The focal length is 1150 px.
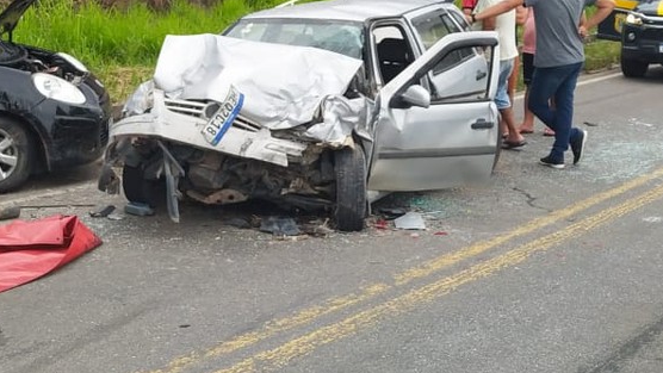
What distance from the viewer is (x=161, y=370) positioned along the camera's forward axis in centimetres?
494

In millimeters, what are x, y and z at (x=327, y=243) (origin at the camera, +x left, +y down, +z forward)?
(28, 351, 7095)

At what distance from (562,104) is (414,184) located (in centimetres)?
246

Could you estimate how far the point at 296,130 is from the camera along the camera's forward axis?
6.95 m

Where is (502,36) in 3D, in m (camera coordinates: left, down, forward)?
(-1.56, -1.37, 10.51)

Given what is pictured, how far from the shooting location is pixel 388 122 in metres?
7.58

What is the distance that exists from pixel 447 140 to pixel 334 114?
1.18 meters

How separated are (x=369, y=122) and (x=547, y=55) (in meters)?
2.91

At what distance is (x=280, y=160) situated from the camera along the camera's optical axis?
6779mm

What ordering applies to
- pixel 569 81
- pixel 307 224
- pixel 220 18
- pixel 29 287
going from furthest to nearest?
pixel 220 18, pixel 569 81, pixel 307 224, pixel 29 287

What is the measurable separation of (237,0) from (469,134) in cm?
1081

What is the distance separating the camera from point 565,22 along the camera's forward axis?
9.63 meters

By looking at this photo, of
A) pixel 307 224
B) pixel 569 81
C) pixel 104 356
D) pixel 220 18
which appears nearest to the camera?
pixel 104 356

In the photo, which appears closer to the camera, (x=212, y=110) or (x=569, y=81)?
(x=212, y=110)

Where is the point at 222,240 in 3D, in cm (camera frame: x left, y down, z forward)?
(68, 33, 713)

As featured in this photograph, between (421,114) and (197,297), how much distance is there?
8.16 ft

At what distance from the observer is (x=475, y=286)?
247 inches

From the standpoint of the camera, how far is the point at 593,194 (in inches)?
342

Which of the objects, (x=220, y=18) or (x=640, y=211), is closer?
(x=640, y=211)

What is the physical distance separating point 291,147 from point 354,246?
74 centimetres

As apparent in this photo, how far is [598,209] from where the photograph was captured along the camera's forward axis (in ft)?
27.0

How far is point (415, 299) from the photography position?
5998mm

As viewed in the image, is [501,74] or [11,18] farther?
[501,74]
